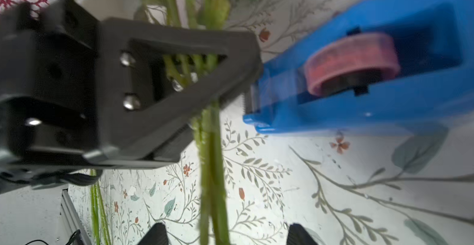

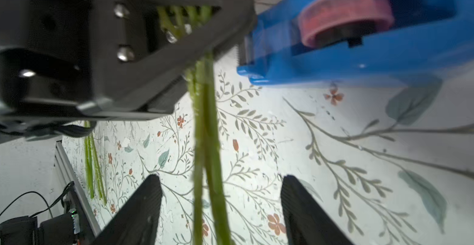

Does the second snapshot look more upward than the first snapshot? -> no
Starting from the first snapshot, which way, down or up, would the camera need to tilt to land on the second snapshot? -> down
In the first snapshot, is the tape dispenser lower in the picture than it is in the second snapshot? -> yes
